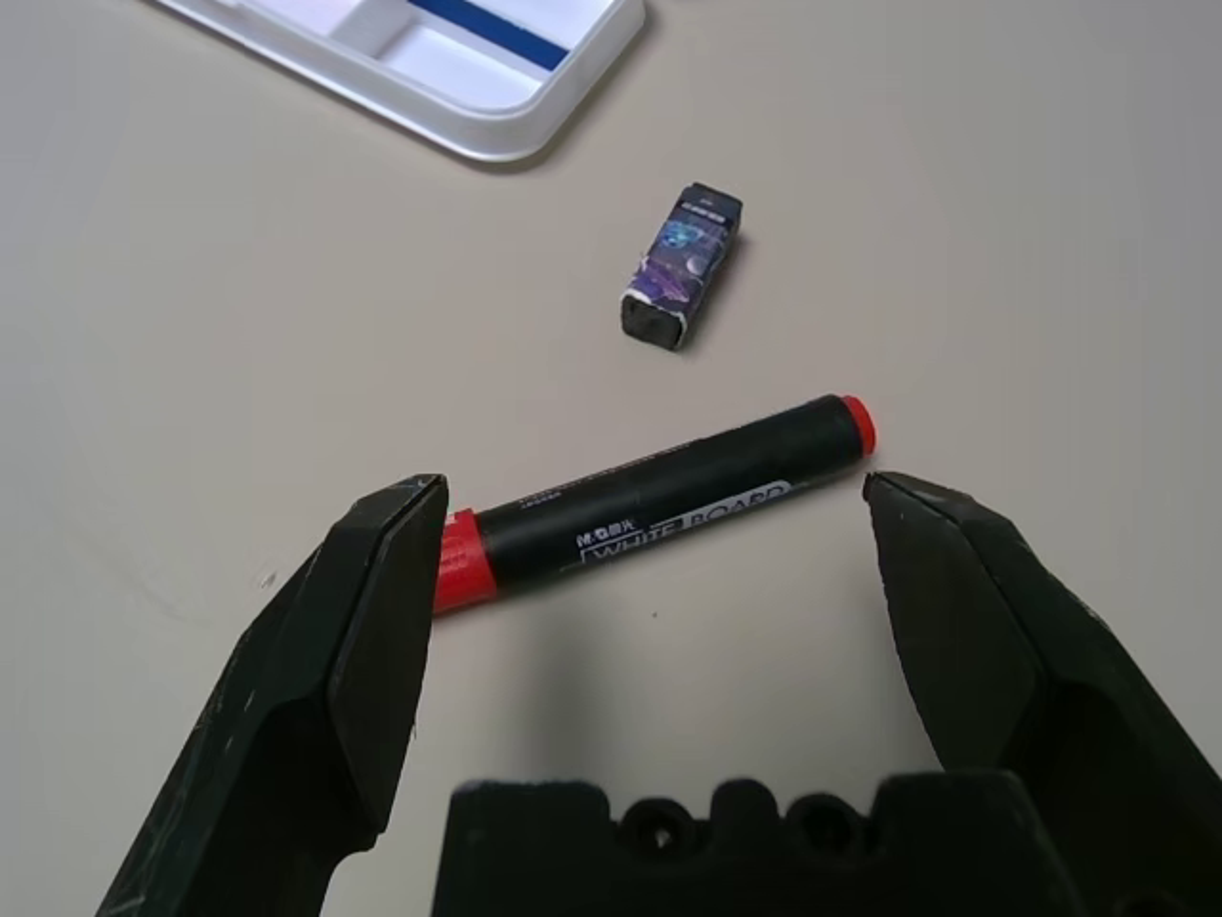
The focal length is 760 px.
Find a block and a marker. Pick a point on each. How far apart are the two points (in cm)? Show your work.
Block: at (680, 266), depth ≈ 18.8 cm
Marker: at (652, 505), depth ≈ 16.1 cm
Gap across the image ≈ 5.9 cm
Depth gap = 18.8 - 16.1 = 2.7 cm
Total distance = √(gap across the image² + depth gap²) = √(5.9² + 2.7²) = 6.5 cm
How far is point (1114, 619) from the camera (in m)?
0.169
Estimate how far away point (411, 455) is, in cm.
17.7
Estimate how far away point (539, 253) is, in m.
0.199
